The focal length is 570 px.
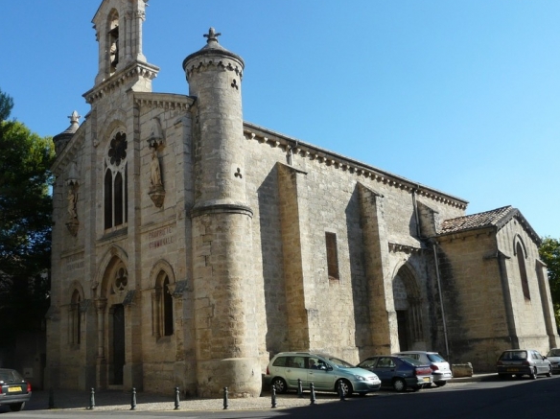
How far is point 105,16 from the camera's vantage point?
26380mm

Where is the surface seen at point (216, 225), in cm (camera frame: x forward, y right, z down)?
(1957, -222, 57)

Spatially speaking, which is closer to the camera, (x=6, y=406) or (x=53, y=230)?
(x=6, y=406)

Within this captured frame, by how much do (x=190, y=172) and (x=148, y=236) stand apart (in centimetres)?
332

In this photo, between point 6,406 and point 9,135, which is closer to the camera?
point 6,406

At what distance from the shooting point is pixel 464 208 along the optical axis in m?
39.2

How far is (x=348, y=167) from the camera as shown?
28.2m

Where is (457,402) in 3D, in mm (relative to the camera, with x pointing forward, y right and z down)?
(15560, 4846, 5260)

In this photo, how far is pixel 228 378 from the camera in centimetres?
1823

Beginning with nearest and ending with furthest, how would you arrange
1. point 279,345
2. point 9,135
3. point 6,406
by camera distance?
1. point 6,406
2. point 279,345
3. point 9,135

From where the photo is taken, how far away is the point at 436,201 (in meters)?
36.1

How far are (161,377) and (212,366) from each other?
279 centimetres

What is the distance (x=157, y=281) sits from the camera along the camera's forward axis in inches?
833

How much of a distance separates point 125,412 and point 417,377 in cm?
1021

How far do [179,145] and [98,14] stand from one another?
400 inches

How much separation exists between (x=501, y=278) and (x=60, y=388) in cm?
2175

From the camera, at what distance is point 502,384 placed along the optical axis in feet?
71.2

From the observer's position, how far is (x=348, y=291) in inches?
1011

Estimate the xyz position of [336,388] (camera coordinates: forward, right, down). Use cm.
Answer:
(1838, 182, 582)

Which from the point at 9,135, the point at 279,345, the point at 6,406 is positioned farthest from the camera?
the point at 9,135

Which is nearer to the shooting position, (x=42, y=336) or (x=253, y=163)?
(x=253, y=163)

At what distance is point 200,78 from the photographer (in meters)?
21.3

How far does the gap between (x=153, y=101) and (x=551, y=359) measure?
22.2 meters
